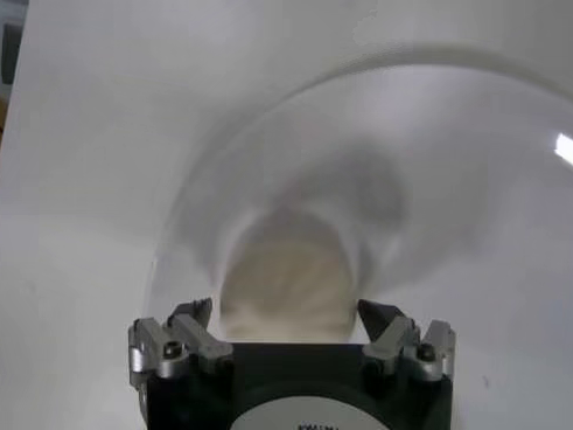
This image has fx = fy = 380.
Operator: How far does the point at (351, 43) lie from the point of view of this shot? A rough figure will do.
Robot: The camera sees the point at (351, 43) at a depth of 0.24 m.
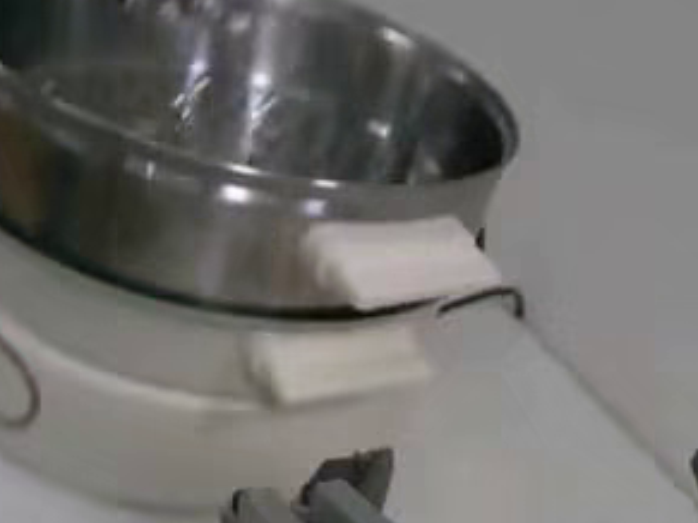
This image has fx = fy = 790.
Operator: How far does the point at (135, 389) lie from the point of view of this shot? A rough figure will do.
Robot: The camera sees the point at (135, 389) at a depth of 0.38 m.
